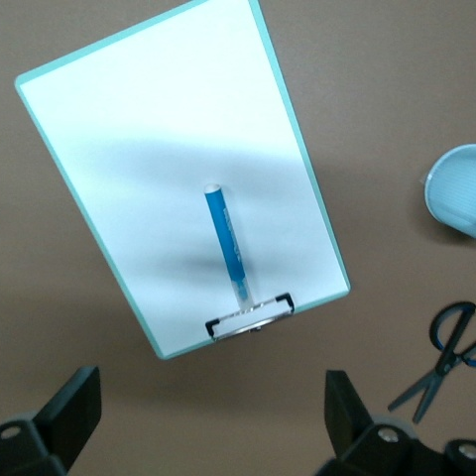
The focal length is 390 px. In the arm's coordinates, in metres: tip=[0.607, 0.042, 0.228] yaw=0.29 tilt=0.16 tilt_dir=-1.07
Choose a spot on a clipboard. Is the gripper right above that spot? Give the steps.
Clipboard: at (172, 106)
Going straight down, the gripper lands at: (219, 241)
Error right in the image ≈ -0.039 m
Error up in the image ≈ 0.124 m
Image right, in the arm's axes = (cos(yaw), sin(yaw)) = (cos(0.29), sin(0.29)) = (0.958, 0.286)
Image up, in the arm's axes = (-sin(yaw), cos(yaw)) = (-0.286, 0.958)
Move = error right · image right + error up · image up = -0.039 · (0.958, 0.286) + 0.124 · (-0.286, 0.958) = (-0.073, 0.108) m
Target = tip + move = (0.607, 0.042) + (-0.073, 0.108) = (0.534, 0.150) m
Length of the move = √((-0.073)² + 0.108²) = 0.130 m
Lined up (within 0.02 m)? 0.130 ≥ 0.02, so no
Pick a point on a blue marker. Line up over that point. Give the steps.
Blue marker: at (215, 200)
Going straight down, the gripper lands at: (219, 241)
Error right in the image ≈ -0.003 m
Error up in the image ≈ 0.039 m
Image right, in the arm's axes = (cos(yaw), sin(yaw)) = (cos(0.29), sin(0.29)) = (0.958, 0.286)
Image up, in the arm's axes = (-sin(yaw), cos(yaw)) = (-0.286, 0.958)
Move = error right · image right + error up · image up = -0.003 · (0.958, 0.286) + 0.039 · (-0.286, 0.958) = (-0.014, 0.037) m
Target = tip + move = (0.607, 0.042) + (-0.014, 0.037) = (0.593, 0.079) m
Length of the move = √((-0.014)² + 0.037²) = 0.040 m
Lined up before the move (within 0.02 m)? 0.040 ≥ 0.02, so no
